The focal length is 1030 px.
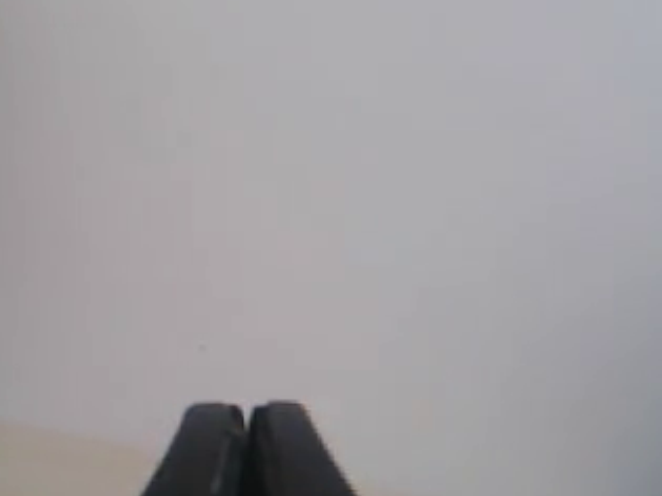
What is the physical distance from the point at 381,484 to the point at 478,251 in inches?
7.11

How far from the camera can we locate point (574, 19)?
66.2 centimetres

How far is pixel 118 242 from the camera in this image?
66.2 centimetres

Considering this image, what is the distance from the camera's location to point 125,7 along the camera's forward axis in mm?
615

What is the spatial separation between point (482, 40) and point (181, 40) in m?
0.189

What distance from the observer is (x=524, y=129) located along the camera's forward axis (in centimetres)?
67.9

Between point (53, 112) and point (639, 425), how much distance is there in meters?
0.457

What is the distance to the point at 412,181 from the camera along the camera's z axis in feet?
2.226

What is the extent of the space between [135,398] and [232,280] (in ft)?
0.346

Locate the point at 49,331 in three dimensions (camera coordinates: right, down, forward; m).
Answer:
(-0.185, 0.055, 0.674)

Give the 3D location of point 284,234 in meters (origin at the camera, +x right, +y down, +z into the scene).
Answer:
(-0.030, -0.009, 0.677)

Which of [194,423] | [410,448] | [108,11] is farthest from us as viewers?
[410,448]

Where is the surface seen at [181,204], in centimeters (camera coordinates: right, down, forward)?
(-9.6, -2.8, 66.0)

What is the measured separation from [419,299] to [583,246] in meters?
0.114

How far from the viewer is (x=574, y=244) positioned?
0.709m

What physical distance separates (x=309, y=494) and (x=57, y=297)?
599 millimetres

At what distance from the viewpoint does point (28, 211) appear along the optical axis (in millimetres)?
647

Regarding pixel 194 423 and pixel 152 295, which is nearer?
pixel 194 423

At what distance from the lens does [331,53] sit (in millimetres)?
645

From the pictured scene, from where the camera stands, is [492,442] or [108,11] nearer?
[108,11]

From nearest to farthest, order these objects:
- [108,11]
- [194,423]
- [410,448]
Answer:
[194,423]
[108,11]
[410,448]

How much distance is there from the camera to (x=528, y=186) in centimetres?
69.1

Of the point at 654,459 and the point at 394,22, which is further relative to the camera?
the point at 654,459
